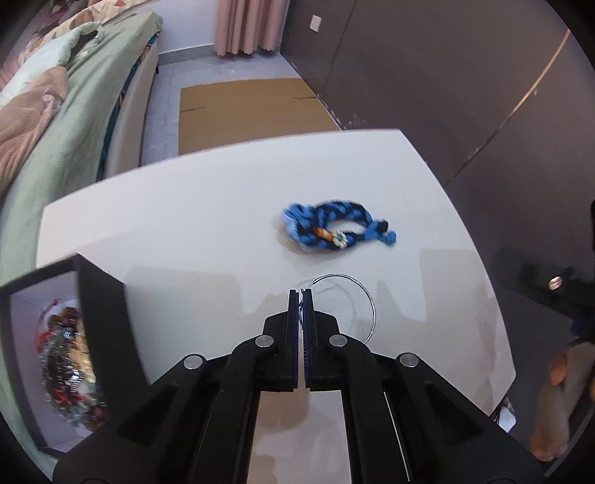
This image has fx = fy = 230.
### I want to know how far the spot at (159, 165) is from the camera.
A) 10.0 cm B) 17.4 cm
B) 17.4 cm

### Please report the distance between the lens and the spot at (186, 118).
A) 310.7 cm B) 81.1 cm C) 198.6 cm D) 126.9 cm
B) 81.1 cm

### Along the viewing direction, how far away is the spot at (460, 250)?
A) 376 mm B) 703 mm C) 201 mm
C) 201 mm

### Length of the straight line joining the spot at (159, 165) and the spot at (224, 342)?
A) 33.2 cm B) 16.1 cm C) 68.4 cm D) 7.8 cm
B) 16.1 cm

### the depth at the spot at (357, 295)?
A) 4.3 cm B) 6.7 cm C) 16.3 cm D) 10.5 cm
C) 16.3 cm

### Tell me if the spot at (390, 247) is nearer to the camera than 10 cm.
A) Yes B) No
B) No

